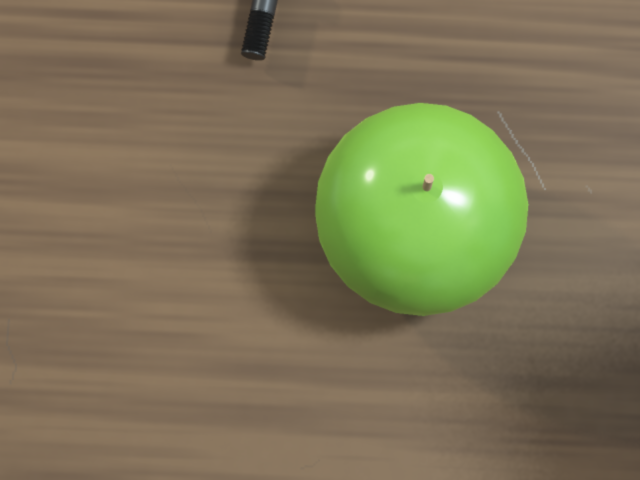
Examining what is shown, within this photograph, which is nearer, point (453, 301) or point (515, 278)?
point (453, 301)

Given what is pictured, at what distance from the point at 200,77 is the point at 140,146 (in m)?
0.029

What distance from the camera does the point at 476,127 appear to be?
0.513 meters

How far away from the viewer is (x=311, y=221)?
0.555 m

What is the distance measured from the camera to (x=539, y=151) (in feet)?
1.836

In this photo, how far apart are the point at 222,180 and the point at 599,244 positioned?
117 millimetres

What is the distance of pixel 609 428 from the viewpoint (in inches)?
21.37

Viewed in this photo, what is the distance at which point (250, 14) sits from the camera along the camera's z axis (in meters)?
0.559

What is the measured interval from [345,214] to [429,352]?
2.50 inches

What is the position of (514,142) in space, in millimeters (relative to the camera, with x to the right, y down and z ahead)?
(60, -30, 560)

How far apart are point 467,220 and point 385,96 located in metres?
0.077

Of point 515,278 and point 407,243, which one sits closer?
point 407,243

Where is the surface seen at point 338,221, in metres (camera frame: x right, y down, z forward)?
(0.005, -0.005, 0.508)

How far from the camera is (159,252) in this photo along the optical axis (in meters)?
0.553

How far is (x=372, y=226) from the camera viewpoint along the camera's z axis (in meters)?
0.502

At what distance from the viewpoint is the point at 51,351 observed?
54.7 centimetres

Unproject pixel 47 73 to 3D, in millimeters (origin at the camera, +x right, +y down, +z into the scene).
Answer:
(-85, -52, 564)

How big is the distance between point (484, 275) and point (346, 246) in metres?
0.040

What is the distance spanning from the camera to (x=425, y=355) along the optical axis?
547mm

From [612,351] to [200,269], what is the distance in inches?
5.00
